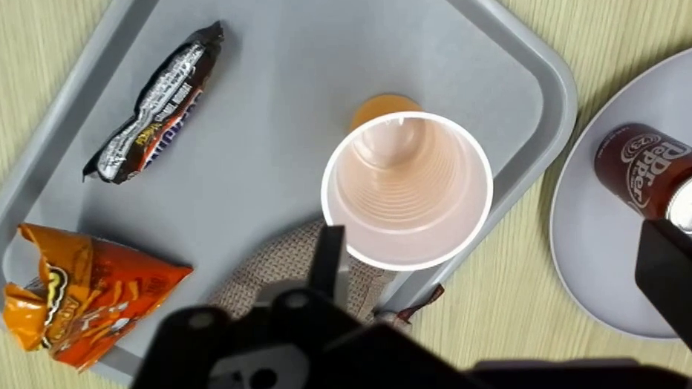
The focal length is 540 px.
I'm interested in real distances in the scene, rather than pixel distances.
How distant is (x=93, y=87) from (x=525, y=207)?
328mm

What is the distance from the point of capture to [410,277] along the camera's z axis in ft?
1.468

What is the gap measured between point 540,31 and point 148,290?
13.32 inches

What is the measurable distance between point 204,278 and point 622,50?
0.364 meters

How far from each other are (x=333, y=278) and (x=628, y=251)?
0.399 meters

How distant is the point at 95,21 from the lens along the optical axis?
1.207ft

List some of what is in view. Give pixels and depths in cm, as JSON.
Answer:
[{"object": "grey tray", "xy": [297, 33], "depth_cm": 37.0}]

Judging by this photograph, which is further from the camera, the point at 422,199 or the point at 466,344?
the point at 466,344

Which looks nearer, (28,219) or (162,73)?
(162,73)

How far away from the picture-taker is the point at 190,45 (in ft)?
1.139

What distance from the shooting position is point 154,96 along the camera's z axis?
358mm

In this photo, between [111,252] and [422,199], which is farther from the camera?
[111,252]

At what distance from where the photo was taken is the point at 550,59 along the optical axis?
14.32 inches

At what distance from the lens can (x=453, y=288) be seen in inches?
17.98

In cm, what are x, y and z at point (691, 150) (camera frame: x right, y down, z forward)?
(22.2, -2.8, 33.1)

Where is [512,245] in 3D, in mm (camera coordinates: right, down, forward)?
(139, 42, 442)

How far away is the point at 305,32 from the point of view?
0.370 m

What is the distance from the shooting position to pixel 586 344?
48.5 cm
